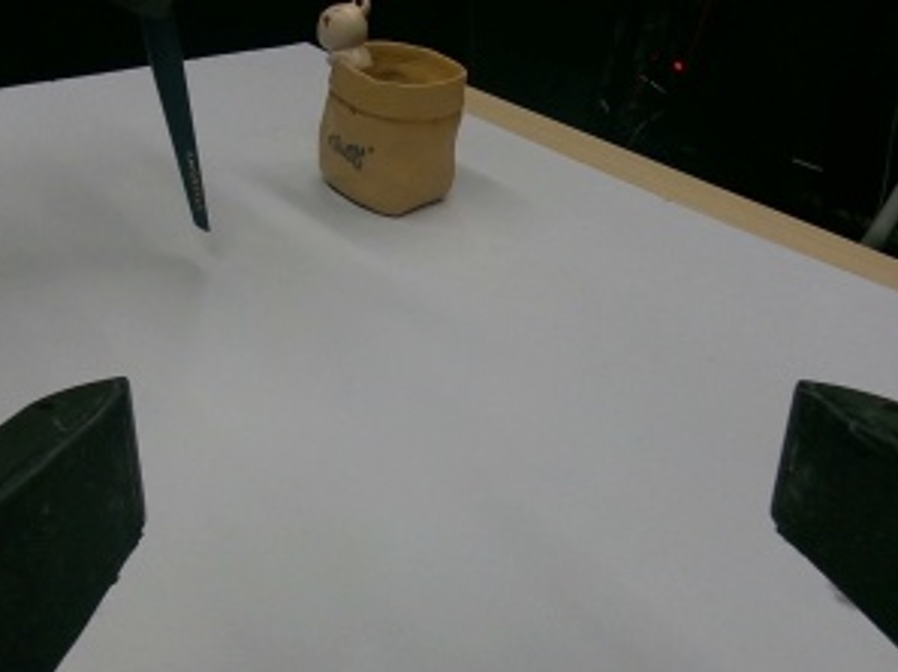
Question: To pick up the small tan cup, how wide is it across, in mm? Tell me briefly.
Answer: The small tan cup: about 74 millimeters.

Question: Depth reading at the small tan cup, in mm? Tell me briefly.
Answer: Around 338 millimeters.

